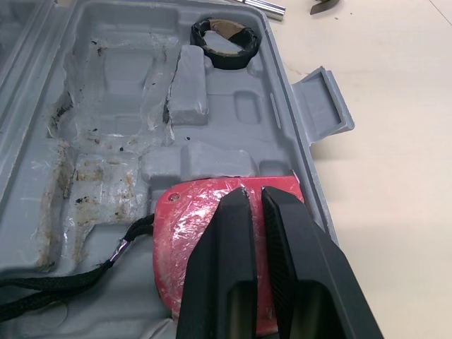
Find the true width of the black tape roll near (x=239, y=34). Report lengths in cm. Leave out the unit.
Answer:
4.4
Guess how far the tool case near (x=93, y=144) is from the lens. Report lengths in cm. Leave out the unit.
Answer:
13.9
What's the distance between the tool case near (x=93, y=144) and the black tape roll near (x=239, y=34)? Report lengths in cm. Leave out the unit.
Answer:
12.3
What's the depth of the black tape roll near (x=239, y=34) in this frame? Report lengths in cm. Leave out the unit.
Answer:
19.2
